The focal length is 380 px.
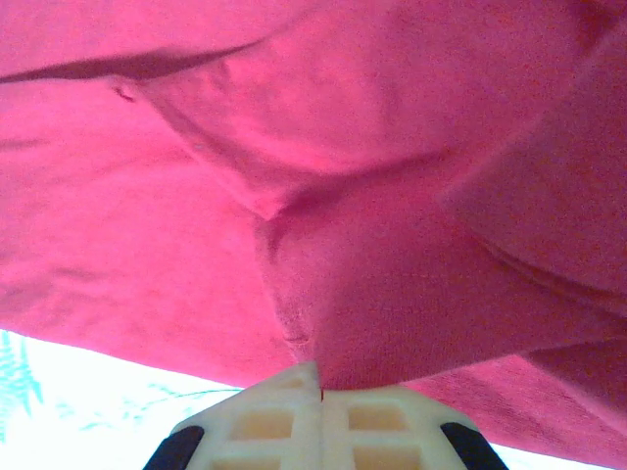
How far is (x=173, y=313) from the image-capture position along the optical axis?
0.172 meters

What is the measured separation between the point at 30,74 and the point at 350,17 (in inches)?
6.78

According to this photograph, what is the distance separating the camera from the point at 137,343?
0.185 meters

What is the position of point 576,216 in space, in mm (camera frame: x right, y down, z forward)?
(63, -4, 92)

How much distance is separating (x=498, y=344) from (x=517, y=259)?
0.073 ft

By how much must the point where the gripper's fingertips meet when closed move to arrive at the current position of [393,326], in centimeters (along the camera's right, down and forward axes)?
(1.8, -1.3, 0.3)

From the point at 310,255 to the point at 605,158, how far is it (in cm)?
8.1

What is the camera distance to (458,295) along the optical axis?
98mm

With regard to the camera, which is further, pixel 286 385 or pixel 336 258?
pixel 336 258

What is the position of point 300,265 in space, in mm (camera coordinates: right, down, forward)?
(-5, 10, 123)

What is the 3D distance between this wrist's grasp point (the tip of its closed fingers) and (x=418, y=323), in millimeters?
28

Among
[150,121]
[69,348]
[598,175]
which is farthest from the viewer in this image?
[69,348]

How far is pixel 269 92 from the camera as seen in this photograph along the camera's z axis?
13.1cm

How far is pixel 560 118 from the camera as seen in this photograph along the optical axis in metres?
0.094

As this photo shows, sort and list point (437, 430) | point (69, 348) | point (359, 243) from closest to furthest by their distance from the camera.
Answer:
1. point (437, 430)
2. point (359, 243)
3. point (69, 348)

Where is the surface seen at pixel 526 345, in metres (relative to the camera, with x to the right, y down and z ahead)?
(0.050, 0.026, 0.090)

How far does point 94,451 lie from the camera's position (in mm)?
212

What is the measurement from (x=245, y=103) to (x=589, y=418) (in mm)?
143

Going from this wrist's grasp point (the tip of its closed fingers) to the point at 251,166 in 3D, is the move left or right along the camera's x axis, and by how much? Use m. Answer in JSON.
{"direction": "left", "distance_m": 0.024}

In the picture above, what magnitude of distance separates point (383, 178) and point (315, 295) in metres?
0.041

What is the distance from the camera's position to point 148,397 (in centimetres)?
18.7

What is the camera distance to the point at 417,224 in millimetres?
110

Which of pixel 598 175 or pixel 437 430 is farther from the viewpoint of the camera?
pixel 598 175

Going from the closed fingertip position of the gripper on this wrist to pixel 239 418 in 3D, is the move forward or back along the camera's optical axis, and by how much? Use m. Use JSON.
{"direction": "back", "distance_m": 0.025}

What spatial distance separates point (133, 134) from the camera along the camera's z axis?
16.8 centimetres

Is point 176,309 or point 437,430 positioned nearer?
point 437,430

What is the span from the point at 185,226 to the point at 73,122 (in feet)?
0.268
